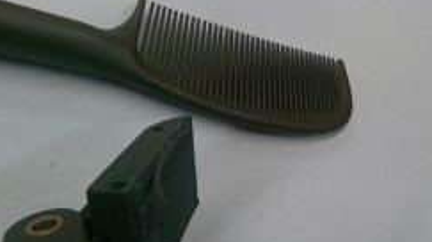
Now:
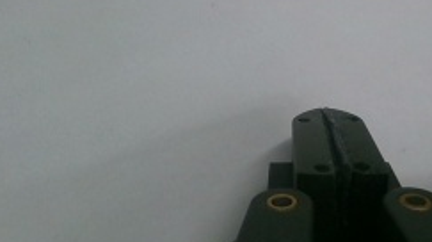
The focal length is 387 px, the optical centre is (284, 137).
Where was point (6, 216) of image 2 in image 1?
out of view
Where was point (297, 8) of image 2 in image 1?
out of view
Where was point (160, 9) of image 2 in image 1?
out of view
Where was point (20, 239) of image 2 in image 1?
out of view
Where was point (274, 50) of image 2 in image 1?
out of view
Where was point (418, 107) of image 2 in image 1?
out of view
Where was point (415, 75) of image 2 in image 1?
out of view
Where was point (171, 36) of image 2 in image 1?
out of view
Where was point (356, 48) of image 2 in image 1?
out of view
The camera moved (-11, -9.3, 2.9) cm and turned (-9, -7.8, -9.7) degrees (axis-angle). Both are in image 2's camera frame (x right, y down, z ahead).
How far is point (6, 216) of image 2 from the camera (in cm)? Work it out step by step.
Same point in image 1: out of view, so can't triangulate
Depth by eye ~ 8.6 cm
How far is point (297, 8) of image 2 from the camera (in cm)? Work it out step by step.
Same point in image 1: out of view, so can't triangulate
Depth by eye ~ 12.5 cm
